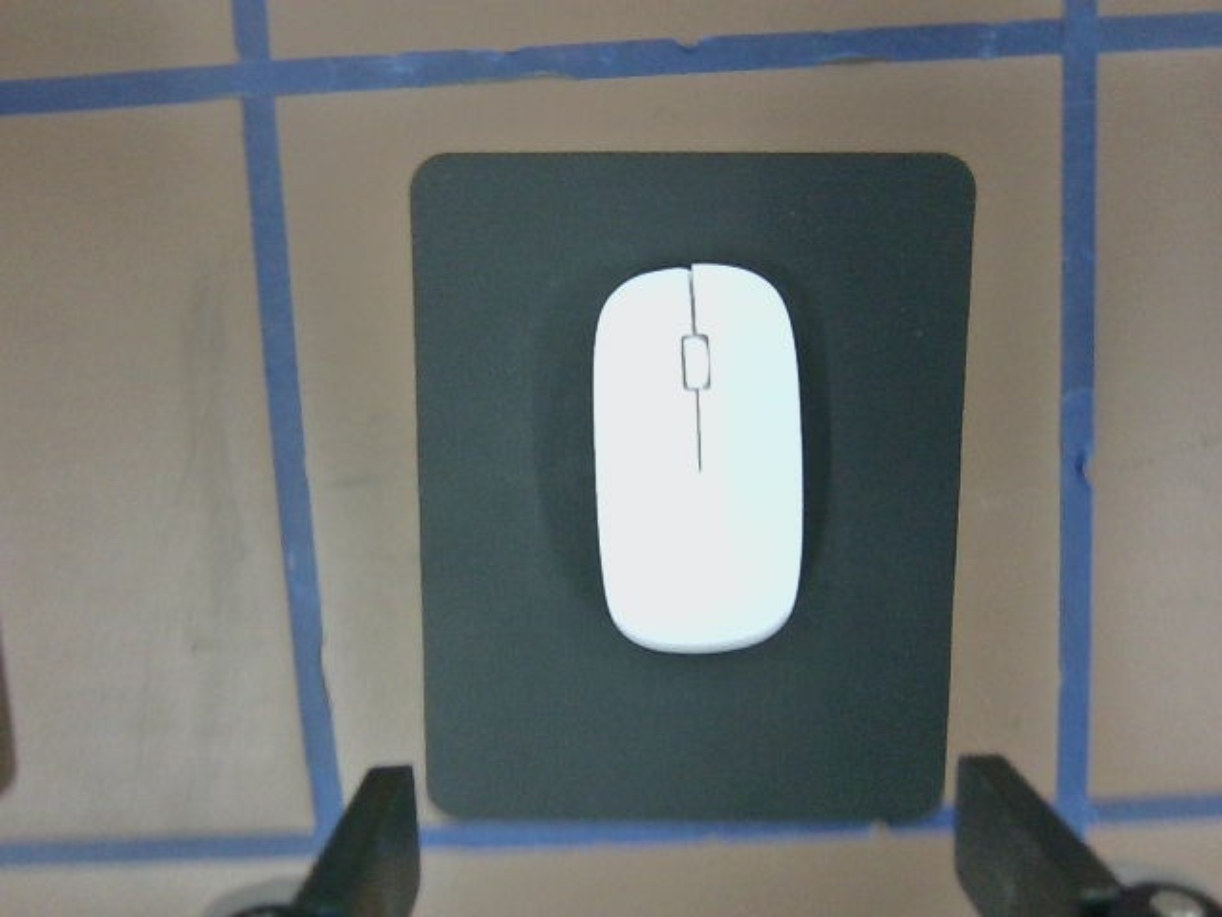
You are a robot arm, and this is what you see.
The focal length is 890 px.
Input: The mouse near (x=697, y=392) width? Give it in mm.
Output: 59
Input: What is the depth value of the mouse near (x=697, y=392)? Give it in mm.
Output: 249
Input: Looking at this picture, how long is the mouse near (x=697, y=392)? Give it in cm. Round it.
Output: 11
